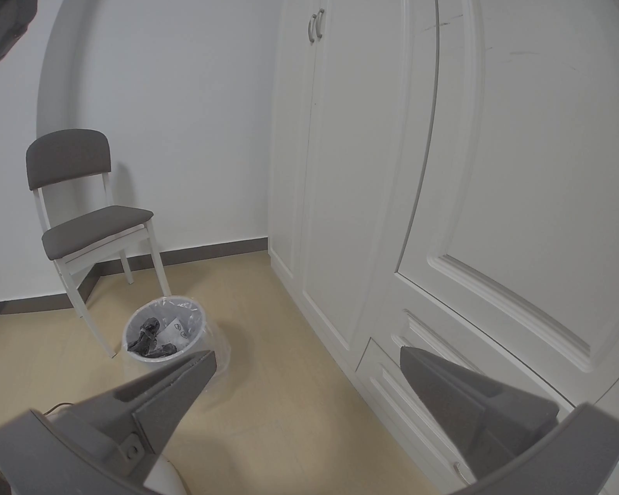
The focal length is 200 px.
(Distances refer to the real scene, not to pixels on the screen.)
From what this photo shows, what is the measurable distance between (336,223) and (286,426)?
1.892ft

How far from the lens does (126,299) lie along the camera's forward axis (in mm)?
752

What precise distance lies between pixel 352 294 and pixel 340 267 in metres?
0.079

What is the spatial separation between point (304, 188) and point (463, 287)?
533 mm

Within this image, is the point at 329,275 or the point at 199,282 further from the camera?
the point at 199,282

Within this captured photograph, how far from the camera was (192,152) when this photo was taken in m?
0.902

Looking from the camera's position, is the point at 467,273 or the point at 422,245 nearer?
the point at 467,273

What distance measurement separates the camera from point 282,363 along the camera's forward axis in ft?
2.052

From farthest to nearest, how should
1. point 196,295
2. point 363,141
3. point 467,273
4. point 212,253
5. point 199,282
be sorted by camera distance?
point 212,253
point 199,282
point 196,295
point 363,141
point 467,273

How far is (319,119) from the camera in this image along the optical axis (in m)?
0.513

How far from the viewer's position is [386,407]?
0.428 metres

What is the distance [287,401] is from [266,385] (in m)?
0.085

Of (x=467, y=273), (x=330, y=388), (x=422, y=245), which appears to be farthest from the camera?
(x=330, y=388)

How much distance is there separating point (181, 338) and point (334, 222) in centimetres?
52.9

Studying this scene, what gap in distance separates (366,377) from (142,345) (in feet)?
1.907

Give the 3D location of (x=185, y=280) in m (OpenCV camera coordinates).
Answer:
(-0.666, 0.173, 0.969)

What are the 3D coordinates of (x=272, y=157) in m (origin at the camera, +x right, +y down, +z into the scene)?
(-0.171, -0.418, 0.886)

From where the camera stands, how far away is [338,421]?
0.459 m

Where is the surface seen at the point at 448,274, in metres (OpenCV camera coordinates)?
(0.214, 0.040, 0.273)

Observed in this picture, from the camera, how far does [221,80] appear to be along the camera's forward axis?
0.801 meters

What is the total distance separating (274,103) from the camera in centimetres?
78.5

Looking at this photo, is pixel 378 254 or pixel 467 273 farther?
pixel 378 254

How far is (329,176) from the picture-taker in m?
0.518
